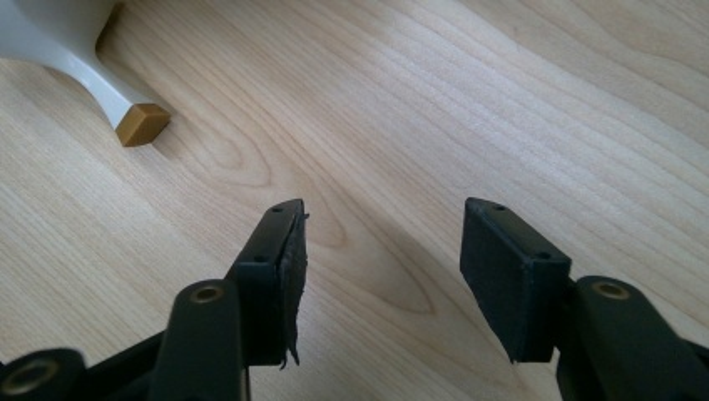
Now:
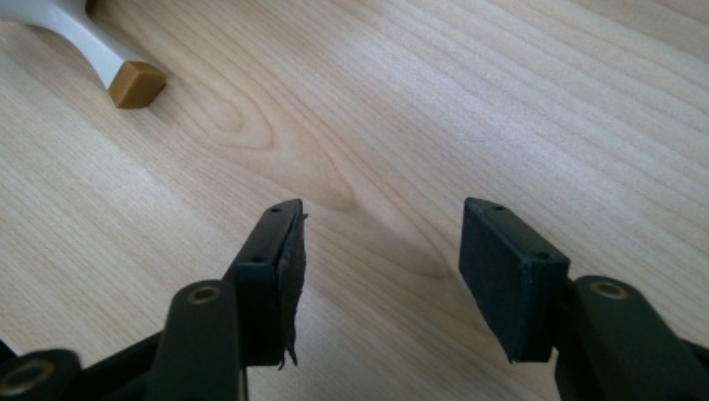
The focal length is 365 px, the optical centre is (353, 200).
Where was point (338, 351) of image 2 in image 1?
[327, 380]
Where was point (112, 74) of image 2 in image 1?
[120, 115]
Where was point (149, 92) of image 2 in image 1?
[154, 129]
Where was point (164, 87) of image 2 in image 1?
[168, 124]
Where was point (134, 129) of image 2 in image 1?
[138, 163]
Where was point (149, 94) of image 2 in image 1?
[153, 131]
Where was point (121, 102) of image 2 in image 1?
[127, 142]
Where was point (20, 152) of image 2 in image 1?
[26, 181]
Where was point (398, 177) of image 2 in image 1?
[387, 218]
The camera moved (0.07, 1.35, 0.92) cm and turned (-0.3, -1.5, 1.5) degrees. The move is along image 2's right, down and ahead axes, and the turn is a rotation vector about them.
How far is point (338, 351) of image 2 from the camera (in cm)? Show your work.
Match in image 1: (327, 380)
Lens distortion: small
With the camera's turn undone = (327, 380) rotated by (0.3, 1.5, -1.5) degrees = (341, 378)
Shift in y = 378 - 351 = 27 px
Pixels from centre = 378 - 200 = 178 px
Depth = (focal length * move down - pixels from centre * move ahead) / shift = (365 * 1.35 - 178 * 0.92) / 27 = (492.75 - 163.76) / 27 = 328.99 / 27 = 12.2 cm
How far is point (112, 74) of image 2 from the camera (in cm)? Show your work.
Match in image 1: (120, 115)
Lens distortion: small
With the camera's turn undone = (120, 115) rotated by (0.3, 1.5, -1.5) degrees = (131, 120)
Shift in y = 120 - 74 = 46 px
Pixels from centre = 120 - 200 = -80 px
Depth = (focal length * move down - pixels from centre * move ahead) / shift = (365 * 1.35 - (-80) * 0.92) / 46 = (492.75 - (-73.6)) / 46 = 566.35 / 46 = 12.3 cm
